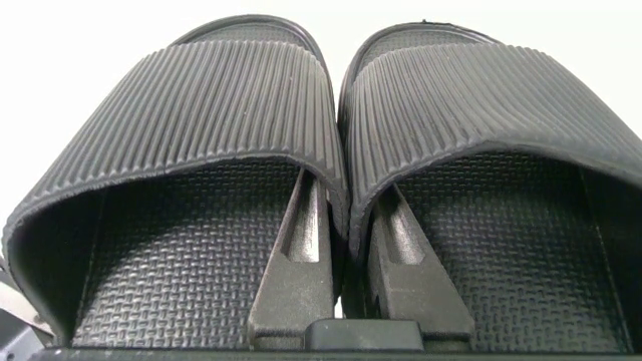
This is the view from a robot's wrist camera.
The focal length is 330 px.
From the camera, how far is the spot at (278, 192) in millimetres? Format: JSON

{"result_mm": 111}

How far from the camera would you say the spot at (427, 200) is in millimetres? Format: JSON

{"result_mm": 107}

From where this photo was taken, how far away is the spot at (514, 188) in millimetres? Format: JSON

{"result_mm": 108}

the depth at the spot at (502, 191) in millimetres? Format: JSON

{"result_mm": 108}

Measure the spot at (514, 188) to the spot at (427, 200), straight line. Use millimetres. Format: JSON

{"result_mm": 29}

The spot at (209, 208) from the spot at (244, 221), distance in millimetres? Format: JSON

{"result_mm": 13}

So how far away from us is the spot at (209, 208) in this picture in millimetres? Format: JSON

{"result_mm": 107}

